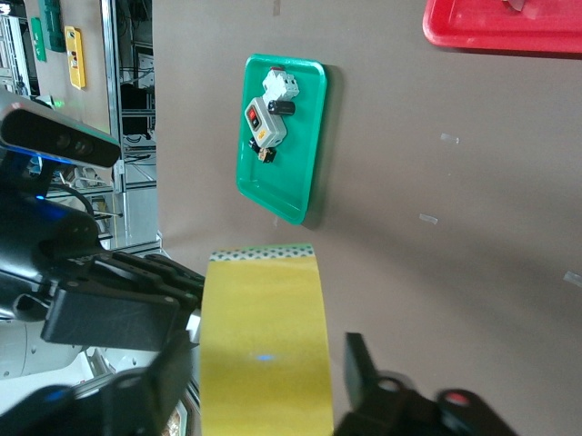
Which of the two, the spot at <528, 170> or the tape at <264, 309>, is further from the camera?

the spot at <528, 170>

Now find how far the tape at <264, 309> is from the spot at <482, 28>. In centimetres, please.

~48.9 centimetres

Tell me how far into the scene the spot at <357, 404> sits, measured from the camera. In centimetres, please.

~11.3 centimetres

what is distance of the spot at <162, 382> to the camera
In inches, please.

~4.8 inches

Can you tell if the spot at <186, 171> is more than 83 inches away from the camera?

no

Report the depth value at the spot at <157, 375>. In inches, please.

~4.7 inches

